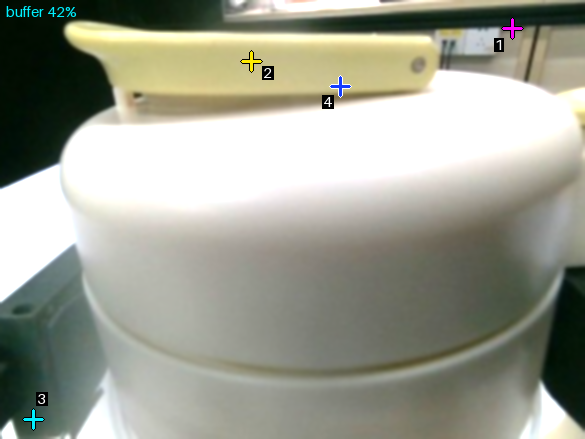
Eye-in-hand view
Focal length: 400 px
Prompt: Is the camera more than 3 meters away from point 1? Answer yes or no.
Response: No

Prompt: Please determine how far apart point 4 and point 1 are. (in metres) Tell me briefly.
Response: Somewhere around 1.377 meters.

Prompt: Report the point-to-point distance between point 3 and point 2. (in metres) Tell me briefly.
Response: 0.067 meters

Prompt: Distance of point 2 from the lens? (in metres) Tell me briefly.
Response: It's about 0.053 meters away.

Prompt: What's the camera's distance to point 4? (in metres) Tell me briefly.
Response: Roughly 0.058 meters.

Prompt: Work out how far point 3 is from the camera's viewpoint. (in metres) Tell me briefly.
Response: Around 0.064 meters.

